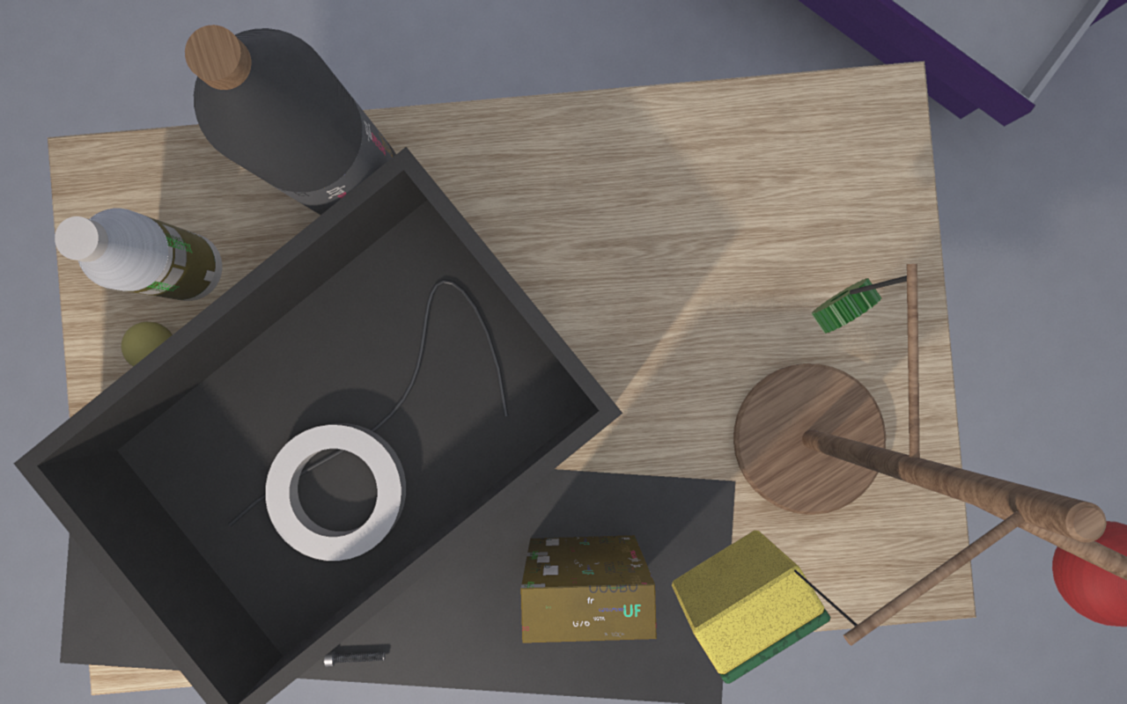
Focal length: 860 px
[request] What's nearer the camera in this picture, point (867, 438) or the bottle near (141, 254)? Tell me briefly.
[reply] The bottle near (141, 254), I think.
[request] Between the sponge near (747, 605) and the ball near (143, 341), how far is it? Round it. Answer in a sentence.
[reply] It's about 21 in.
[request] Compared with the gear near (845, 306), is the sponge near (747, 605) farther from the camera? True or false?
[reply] False
